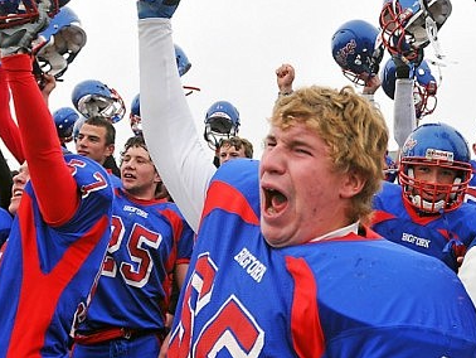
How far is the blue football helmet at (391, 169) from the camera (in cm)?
694.5
